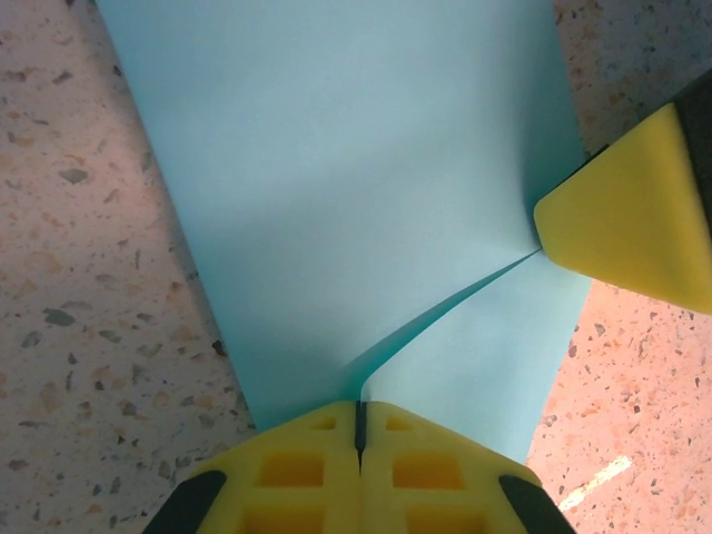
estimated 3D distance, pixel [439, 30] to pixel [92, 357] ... 4 inches
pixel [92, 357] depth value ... 3 inches
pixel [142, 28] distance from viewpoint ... 3 inches
